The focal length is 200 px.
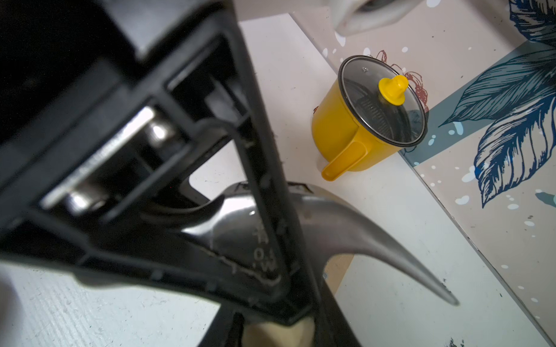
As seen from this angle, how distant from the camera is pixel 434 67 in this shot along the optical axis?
0.405m

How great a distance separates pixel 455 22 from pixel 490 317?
1.727ft

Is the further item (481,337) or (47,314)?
(481,337)

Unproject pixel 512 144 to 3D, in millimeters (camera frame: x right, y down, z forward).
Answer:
(434, -49, 370)

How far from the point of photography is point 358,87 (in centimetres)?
31.3

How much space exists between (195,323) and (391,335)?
29.3 cm

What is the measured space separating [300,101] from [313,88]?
0.059 metres

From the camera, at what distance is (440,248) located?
41.6cm

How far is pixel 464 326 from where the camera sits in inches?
14.46

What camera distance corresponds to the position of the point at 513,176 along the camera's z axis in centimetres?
38.7

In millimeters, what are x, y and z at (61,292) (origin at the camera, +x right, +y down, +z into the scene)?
(-230, 118, 218)

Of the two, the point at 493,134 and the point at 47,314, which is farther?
the point at 493,134

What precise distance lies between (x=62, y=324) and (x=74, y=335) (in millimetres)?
15

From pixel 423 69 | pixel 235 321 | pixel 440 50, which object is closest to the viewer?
pixel 235 321

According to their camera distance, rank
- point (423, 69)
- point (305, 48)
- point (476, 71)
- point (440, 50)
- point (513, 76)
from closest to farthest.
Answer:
point (513, 76), point (476, 71), point (440, 50), point (423, 69), point (305, 48)

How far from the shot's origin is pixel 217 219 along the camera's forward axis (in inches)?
2.70

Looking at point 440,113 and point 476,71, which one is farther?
point 440,113

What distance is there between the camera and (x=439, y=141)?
1.481 ft

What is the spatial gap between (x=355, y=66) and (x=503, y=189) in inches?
15.24

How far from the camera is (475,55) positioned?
358mm

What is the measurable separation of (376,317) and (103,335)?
0.359 meters

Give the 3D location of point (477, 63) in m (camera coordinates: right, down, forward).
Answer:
(0.359, -0.186, 0.360)

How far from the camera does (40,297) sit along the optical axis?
0.211 m
